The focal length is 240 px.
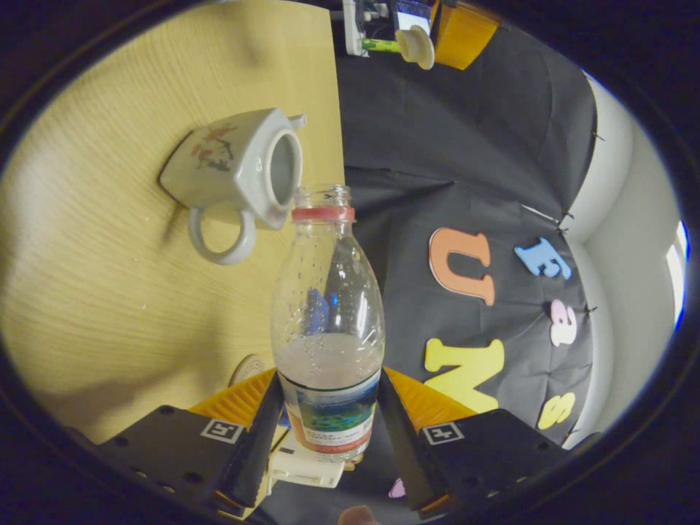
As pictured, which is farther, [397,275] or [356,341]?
[397,275]

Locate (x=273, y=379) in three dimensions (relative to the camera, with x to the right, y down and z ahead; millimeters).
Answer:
(-42, 74, 110)

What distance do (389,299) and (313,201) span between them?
1.946ft

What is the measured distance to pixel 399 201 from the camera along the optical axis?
3.019ft

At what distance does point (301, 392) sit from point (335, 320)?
0.045 m

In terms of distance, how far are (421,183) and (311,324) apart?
106.6cm

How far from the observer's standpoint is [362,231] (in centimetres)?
80.9

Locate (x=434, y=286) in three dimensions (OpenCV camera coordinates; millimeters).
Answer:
(267, 83, 702)

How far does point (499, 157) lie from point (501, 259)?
533mm

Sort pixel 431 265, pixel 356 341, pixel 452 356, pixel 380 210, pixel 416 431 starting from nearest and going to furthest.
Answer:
pixel 416 431, pixel 356 341, pixel 452 356, pixel 431 265, pixel 380 210

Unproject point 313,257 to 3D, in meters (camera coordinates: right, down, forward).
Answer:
(-0.015, -0.003, 0.097)

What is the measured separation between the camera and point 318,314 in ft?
0.302

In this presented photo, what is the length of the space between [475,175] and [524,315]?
29.48 inches

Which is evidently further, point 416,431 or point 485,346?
point 485,346

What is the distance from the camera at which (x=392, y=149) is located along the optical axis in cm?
90.1

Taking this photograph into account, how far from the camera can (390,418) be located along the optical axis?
92 millimetres

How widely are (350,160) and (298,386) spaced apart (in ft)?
3.473

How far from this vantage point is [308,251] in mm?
98

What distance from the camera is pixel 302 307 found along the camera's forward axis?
9.3 centimetres

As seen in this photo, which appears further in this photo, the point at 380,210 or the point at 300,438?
the point at 380,210

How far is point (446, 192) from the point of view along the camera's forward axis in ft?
3.157

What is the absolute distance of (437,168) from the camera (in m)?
0.957

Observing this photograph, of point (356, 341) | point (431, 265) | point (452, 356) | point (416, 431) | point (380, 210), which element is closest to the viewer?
point (416, 431)
